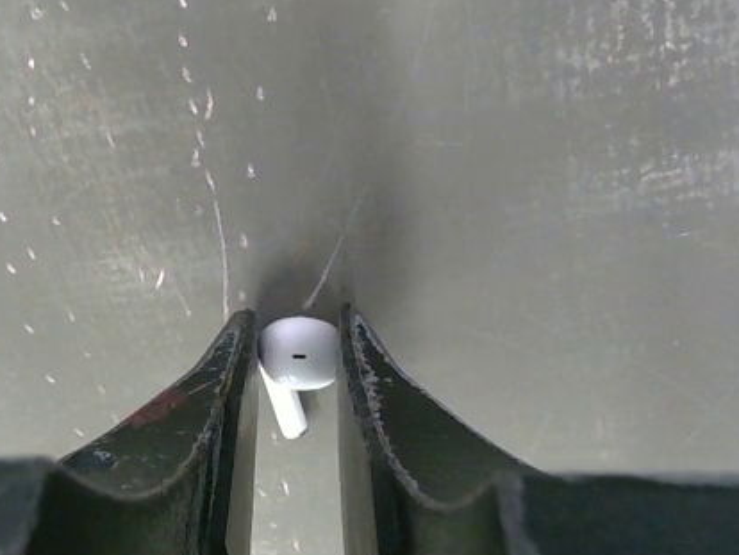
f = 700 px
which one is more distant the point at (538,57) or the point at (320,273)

The point at (320,273), I'd say.

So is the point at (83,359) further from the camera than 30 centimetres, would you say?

no

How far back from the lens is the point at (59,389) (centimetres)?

Approximately 16.8 centimetres.

